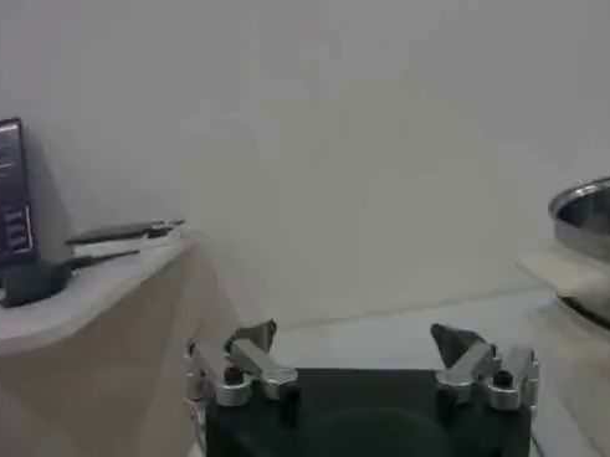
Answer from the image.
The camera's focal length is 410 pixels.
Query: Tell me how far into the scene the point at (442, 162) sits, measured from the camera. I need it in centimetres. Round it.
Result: 65
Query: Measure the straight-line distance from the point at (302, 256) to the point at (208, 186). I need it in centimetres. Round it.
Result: 20
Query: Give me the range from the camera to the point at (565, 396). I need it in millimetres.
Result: 429
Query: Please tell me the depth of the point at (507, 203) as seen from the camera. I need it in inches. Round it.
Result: 25
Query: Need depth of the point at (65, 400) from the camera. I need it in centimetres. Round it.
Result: 88
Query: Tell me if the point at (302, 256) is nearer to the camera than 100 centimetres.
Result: Yep.
